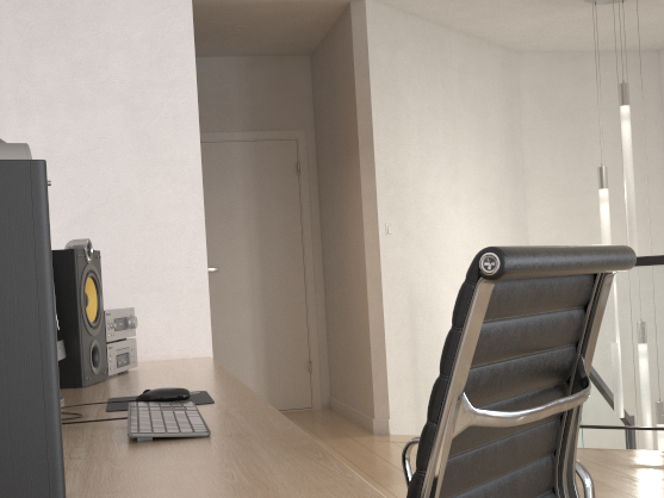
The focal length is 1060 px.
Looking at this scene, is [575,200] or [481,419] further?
[575,200]

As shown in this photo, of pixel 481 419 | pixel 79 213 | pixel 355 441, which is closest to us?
pixel 481 419

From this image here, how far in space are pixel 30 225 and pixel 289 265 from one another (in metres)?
7.17

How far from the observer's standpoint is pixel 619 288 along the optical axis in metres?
5.49

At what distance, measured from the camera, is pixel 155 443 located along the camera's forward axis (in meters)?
1.49

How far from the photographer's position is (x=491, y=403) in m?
1.36

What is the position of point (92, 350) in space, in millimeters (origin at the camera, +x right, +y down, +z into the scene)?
(-586, 250, 2591)

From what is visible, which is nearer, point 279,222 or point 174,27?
point 174,27

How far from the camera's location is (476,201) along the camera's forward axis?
7659 millimetres

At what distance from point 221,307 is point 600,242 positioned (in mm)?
3091

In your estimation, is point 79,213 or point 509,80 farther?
point 509,80

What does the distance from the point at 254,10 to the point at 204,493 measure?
19.3 ft

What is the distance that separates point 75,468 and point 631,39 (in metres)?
7.61

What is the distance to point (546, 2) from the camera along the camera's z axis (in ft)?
22.7

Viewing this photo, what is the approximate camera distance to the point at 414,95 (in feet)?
23.0

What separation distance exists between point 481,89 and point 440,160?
2.95ft

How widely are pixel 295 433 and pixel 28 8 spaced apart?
2.21m

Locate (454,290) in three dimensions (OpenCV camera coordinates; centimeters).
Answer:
(85, 29, 730)

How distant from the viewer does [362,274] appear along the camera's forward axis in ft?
21.9

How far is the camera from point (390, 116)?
6.73m

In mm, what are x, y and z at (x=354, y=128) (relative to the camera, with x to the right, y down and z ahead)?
(144, -762, 6697)

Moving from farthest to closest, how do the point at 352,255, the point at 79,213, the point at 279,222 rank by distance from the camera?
the point at 279,222 → the point at 352,255 → the point at 79,213

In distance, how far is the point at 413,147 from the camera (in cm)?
694
